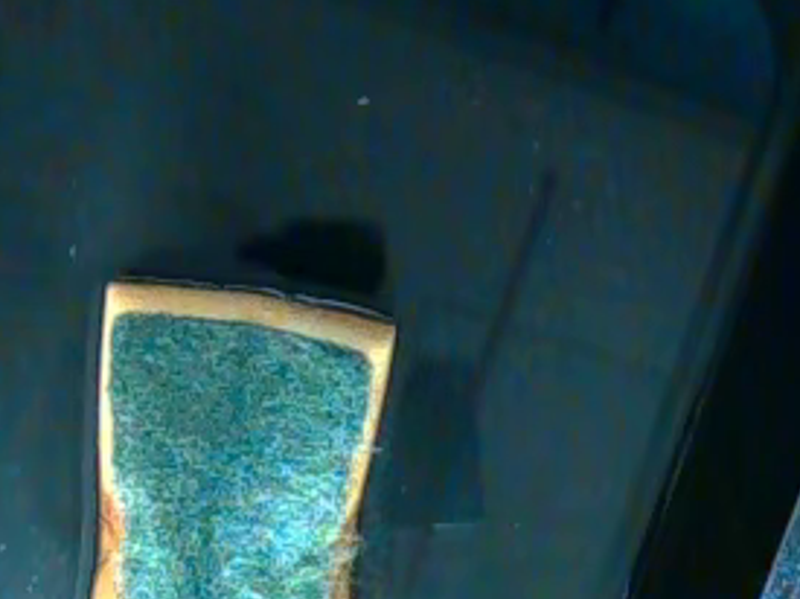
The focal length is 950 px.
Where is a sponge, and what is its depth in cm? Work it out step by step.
Location: (234, 527)
Edge pixels: (96, 523), (357, 545)
Apparent size = sqrt((357 - 96)**2 + (545 - 523)**2) = 262 px
Physical size ~ 4.9 cm
Distance = focal length * physical size / apparent size = 950 * 4.9 / 262 = 17.8 cm
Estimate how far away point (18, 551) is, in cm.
19.7
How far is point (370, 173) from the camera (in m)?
0.194
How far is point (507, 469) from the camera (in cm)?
20.5
